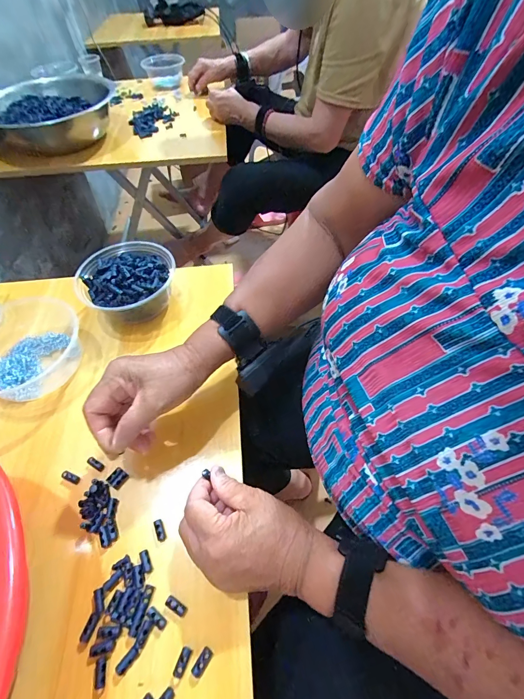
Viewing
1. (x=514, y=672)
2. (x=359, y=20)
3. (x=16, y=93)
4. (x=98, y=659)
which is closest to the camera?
(x=514, y=672)

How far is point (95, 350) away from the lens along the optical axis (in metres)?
0.462

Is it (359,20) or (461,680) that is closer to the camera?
(461,680)

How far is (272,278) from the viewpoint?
342 mm

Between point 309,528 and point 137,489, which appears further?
point 137,489

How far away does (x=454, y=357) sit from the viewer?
7.31 inches

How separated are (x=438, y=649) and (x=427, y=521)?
83mm

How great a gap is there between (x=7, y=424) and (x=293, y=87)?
255.0 centimetres

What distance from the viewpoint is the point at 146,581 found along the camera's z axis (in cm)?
29.7

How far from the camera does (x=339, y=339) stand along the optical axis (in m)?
0.250

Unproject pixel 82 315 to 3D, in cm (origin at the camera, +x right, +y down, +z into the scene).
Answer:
(-26.9, -5.0, 48.7)

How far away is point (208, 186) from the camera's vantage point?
4.164 ft

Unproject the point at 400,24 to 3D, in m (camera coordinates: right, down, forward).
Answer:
(0.282, -0.662, 0.661)

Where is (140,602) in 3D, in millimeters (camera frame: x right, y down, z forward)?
(-108, 224, 288)

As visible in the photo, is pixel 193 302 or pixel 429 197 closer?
pixel 429 197

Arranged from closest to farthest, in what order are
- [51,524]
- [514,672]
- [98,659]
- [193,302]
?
[514,672], [98,659], [51,524], [193,302]

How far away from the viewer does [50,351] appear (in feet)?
1.470

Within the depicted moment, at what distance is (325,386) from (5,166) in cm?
89.4

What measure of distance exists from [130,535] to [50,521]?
0.090m

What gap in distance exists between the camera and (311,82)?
836mm

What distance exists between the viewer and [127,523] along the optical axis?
0.325 m

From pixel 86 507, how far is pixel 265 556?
0.197 meters

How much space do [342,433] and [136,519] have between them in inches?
8.85
